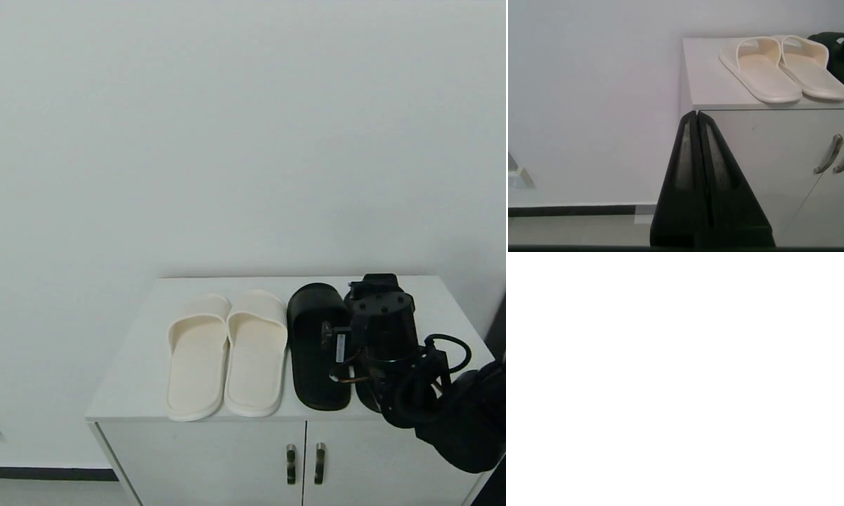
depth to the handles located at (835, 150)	33.7 cm
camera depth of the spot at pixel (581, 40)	47.7 cm
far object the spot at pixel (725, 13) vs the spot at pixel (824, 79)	the spot at pixel (725, 13)
